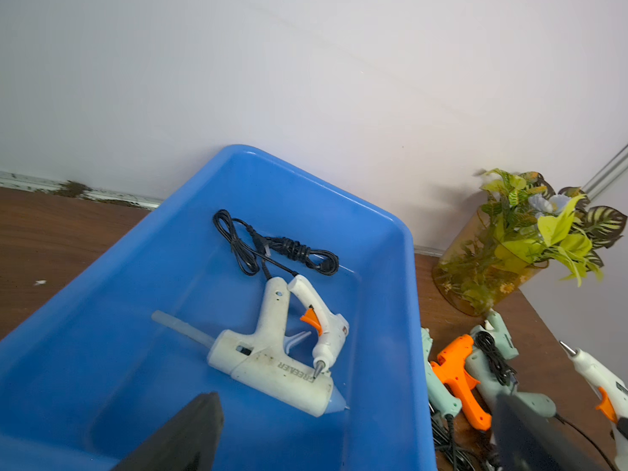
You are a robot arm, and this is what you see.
If this image were rotated 180 degrees, which side of the orange glue gun at (448, 369) would the gripper be on, right or left?
right
Does a push to the left in the image carry the orange trigger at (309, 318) toward or away from the orange glue gun at (448, 369)?
away from
If the orange trigger switched sides relative to the gripper, would it end up on the camera's right?
yes
